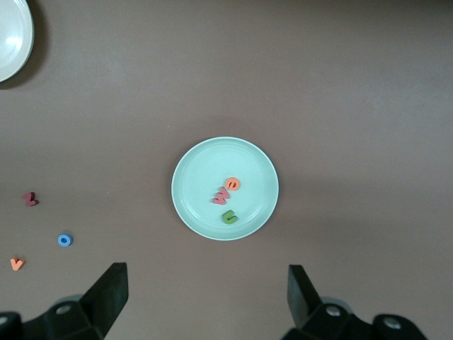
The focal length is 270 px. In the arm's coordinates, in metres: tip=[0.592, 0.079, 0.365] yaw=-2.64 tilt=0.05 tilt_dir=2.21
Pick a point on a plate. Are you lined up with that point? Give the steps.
Plate: pixel (221, 159)
Spot straight below the gripper: (219, 171)
Offset right in the image ~ 0.004 m
Offset up in the image ~ 0.024 m
Image right, in the arm's axes = (cos(yaw), sin(yaw)) = (cos(-2.64), sin(-2.64)) = (-0.877, -0.481)
Image up, in the arm's axes = (-sin(yaw), cos(yaw)) = (0.481, -0.877)
Move = offset right * image right + offset up * image up = 0.004 * (-0.877, -0.481) + 0.024 * (0.481, -0.877) = (0.008, -0.023) m
Goal = tip + move = (0.592, 0.079) + (0.008, -0.023) = (0.600, 0.056) m
Distance to move = sqrt(0.008**2 + (-0.023)**2) = 0.024 m
Lined up (within 0.02 m)? 0.024 >= 0.02, so no
